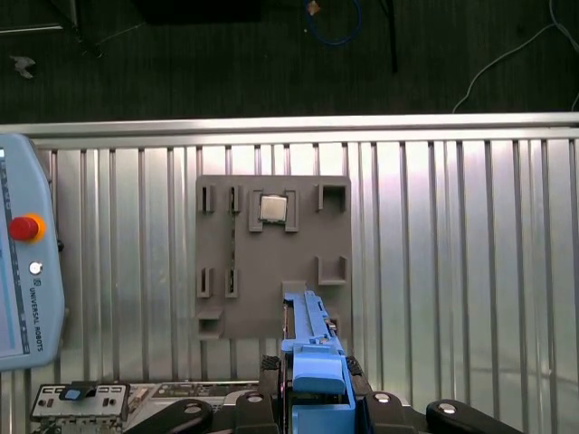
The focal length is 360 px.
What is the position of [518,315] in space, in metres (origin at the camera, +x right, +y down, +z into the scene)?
(0.314, 0.129, 0.486)

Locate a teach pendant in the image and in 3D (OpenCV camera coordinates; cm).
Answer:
(23,261), at (-33.0, 5.1, 43.8)

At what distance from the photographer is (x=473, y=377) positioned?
1.583 ft

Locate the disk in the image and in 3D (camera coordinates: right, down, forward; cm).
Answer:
[312, 349], at (0.8, 4.7, 13.1)

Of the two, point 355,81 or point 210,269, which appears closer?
point 210,269

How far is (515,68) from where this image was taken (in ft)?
4.410

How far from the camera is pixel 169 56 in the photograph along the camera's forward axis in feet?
4.313

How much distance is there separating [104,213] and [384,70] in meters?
1.178

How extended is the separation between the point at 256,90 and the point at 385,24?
54.8cm

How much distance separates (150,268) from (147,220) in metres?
0.065

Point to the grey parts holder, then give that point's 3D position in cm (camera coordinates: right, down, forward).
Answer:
[272, 261], at (-2.2, 5.4, 47.3)

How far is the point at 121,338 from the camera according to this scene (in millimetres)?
478

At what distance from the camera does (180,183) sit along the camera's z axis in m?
0.484

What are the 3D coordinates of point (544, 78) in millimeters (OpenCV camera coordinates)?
(969, -544, 1347)

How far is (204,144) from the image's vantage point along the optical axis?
48.4 centimetres

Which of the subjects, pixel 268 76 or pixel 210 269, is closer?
pixel 210 269

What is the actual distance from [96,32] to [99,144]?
1.119 meters

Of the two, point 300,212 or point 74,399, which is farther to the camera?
point 300,212

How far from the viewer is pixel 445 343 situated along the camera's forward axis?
1.586 feet

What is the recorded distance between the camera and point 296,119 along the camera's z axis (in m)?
0.487
